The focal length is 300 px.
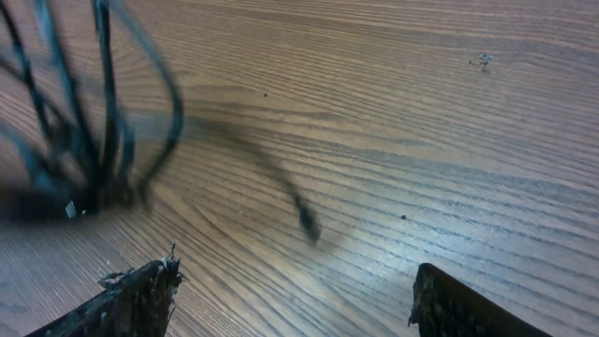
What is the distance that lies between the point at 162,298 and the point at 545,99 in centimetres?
25.1

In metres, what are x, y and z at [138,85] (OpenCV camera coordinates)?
(-0.187, -0.096, 0.356)

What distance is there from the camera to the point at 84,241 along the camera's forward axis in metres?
0.296

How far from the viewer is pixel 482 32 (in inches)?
9.28

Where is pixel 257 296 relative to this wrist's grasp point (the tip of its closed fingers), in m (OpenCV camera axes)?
(-0.028, 0.059, 0.126)

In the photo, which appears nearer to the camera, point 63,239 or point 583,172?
point 583,172

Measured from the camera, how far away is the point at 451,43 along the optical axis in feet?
0.791

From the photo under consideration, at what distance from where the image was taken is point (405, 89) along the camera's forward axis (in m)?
0.240

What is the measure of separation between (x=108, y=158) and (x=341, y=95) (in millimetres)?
258

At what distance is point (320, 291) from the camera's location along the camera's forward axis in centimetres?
20.7

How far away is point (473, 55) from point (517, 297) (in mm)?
171

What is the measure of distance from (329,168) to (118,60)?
330 mm

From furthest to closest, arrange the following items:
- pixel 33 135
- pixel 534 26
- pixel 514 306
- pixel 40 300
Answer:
pixel 33 135 > pixel 40 300 > pixel 534 26 > pixel 514 306

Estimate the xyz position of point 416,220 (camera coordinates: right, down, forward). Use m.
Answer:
(0.080, 0.036, 0.203)

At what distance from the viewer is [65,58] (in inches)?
17.22

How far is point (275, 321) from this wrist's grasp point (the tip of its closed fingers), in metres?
0.137

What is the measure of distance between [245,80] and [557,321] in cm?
29.0

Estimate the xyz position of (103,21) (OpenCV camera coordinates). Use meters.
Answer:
(-0.284, -0.212, 0.440)

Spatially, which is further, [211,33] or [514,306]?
[211,33]

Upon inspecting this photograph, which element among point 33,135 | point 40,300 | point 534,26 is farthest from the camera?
point 33,135

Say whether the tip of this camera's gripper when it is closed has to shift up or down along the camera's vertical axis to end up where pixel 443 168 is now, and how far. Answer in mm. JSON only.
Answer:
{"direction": "up", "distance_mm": 34}

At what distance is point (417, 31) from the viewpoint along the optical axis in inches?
10.06

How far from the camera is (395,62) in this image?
25.2 centimetres

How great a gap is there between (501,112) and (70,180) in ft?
1.370

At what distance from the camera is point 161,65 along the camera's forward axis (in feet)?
1.167

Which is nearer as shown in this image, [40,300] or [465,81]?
[465,81]

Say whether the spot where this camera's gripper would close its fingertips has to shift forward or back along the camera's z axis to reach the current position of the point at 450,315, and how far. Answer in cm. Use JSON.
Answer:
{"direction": "back", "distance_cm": 2.1}
